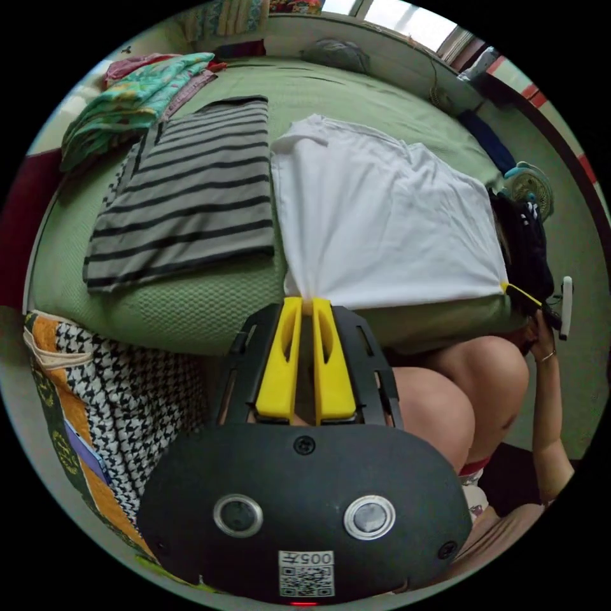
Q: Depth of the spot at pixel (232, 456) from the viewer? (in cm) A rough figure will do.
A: 4 centimetres
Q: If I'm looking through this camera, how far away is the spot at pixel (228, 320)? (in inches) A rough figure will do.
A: 8 inches
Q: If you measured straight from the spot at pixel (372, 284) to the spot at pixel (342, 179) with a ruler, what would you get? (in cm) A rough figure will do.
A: 18 centimetres
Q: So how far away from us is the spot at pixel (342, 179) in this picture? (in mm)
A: 241 millimetres
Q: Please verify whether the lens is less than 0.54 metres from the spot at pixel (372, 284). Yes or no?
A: yes
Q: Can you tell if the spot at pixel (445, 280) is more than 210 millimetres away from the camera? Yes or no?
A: yes
